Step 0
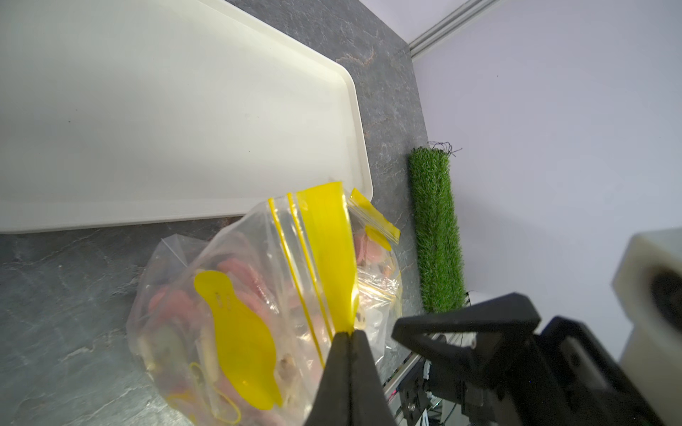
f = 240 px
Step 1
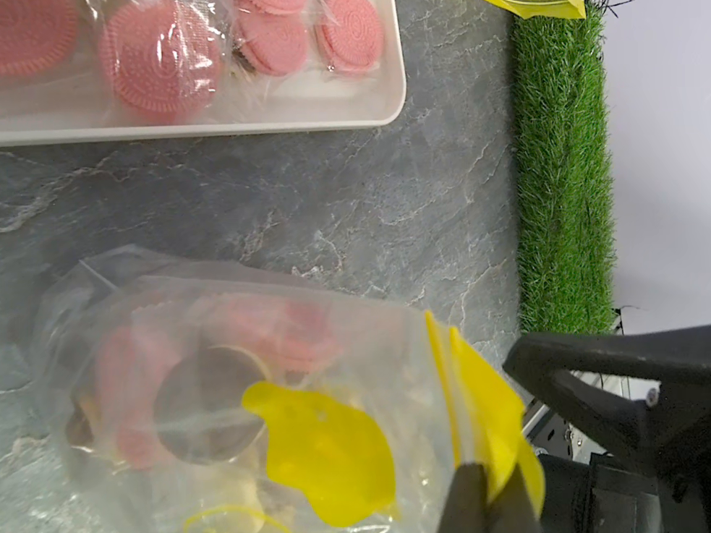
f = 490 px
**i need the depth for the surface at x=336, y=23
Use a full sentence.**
The distance between the lens and the surface at x=336, y=23 is 27.9 centimeters.

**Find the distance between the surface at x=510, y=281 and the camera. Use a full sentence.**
From the lens, the surface at x=510, y=281 is about 44.7 centimeters away.

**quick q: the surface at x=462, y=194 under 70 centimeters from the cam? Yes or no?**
Yes.

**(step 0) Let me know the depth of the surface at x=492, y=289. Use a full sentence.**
The camera sees the surface at x=492, y=289 at a depth of 67.7 centimeters.

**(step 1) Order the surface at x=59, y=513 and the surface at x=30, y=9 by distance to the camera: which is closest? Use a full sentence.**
Measured from the camera, the closer of the surface at x=59, y=513 and the surface at x=30, y=9 is the surface at x=30, y=9.

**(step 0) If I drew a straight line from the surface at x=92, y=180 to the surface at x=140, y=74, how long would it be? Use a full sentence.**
The segment joining the surface at x=92, y=180 and the surface at x=140, y=74 has a length of 9.8 centimeters.

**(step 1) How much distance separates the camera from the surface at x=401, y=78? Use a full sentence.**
The camera sees the surface at x=401, y=78 at a depth of 30.8 centimeters.

